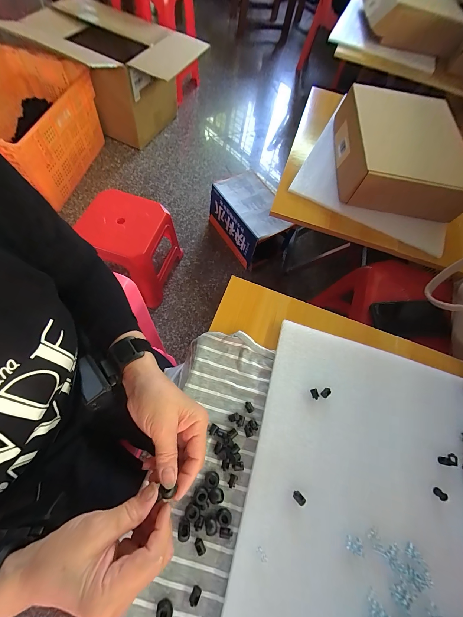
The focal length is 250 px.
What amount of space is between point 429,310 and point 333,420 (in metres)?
0.398

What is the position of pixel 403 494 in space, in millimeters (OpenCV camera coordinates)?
(217, 236, 328)

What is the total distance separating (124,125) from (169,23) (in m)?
0.595

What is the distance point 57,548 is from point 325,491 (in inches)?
11.17

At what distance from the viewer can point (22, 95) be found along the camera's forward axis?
3.864ft

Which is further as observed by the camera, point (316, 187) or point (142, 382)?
point (316, 187)

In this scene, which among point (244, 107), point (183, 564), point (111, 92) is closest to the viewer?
point (183, 564)

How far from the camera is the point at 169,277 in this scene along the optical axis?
3.436ft

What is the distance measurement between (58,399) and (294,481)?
298 millimetres

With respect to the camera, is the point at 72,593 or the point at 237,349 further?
the point at 237,349

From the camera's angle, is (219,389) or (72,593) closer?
(72,593)

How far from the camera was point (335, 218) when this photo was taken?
23.91 inches

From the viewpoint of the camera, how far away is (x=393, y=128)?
0.871 m

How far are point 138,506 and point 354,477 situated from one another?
0.857 ft

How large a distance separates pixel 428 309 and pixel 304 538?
1.695ft

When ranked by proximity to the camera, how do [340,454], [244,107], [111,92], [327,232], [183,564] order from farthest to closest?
[244,107]
[111,92]
[327,232]
[340,454]
[183,564]

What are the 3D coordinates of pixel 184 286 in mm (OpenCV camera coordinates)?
(-201, -92, 1039)

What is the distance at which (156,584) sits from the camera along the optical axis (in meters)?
0.268

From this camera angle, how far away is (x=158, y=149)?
4.612 feet

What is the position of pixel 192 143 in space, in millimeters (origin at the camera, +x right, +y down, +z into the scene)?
(-228, -952, 1434)

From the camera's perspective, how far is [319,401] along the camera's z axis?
13.94 inches

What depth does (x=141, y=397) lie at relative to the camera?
26.3cm

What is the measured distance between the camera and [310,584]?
280mm
